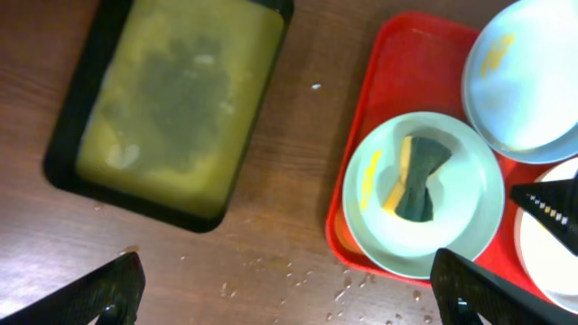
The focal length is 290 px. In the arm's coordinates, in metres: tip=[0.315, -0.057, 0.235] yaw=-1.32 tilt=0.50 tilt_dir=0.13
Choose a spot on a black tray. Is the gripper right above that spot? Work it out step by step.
Black tray: pixel (63, 172)
Going straight down, the gripper lands at: (274, 201)
Error right in the picture ≈ -0.221 m
Error up in the picture ≈ 0.031 m
Picture right, in the arm's axes = (cos(yaw), sin(yaw)) = (cos(-1.32), sin(-1.32)) = (0.248, -0.969)
Picture up, in the arm's axes = (-sin(yaw), cos(yaw)) = (0.969, 0.248)
Move = error right × picture right + error up × picture up = -0.221 × (0.248, -0.969) + 0.031 × (0.969, 0.248) = (-0.025, 0.222) m
Goal = tip + move = (0.315, -0.057) + (-0.025, 0.222) = (0.290, 0.165) m
Distance to move = √((-0.025)² + 0.222²) = 0.223 m
Lined up (within 0.02 m)? 0.223 ≥ 0.02, so no
